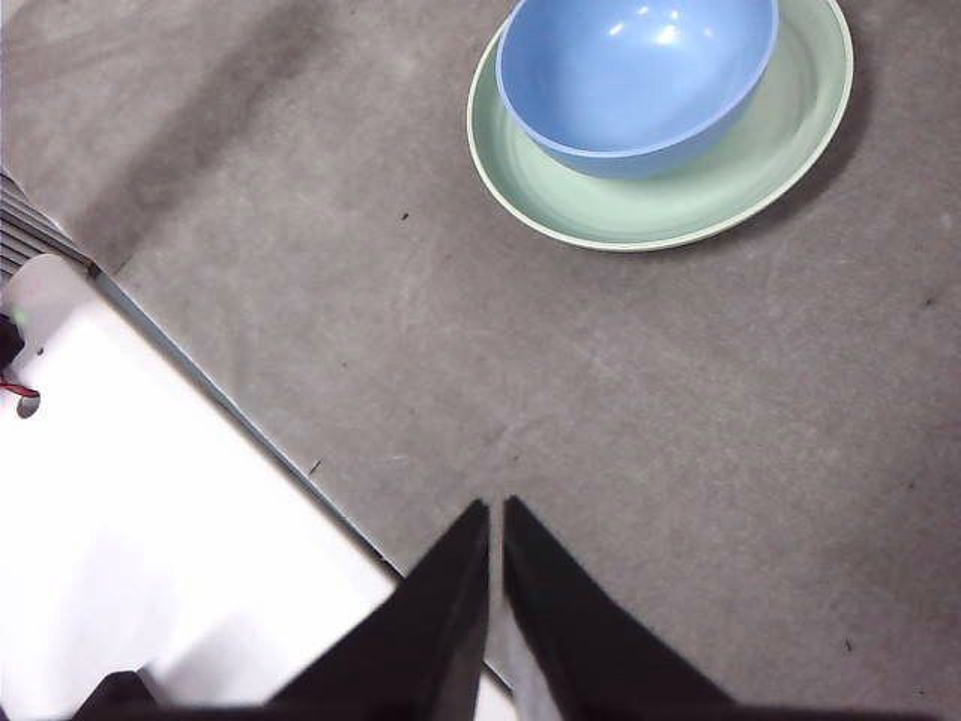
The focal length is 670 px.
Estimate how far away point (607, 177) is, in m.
0.38
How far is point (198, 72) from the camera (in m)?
0.51
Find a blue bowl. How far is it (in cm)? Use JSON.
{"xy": [625, 89], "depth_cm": 38.7}
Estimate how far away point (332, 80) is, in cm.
46.5
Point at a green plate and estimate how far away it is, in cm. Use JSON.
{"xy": [682, 206], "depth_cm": 35.3}
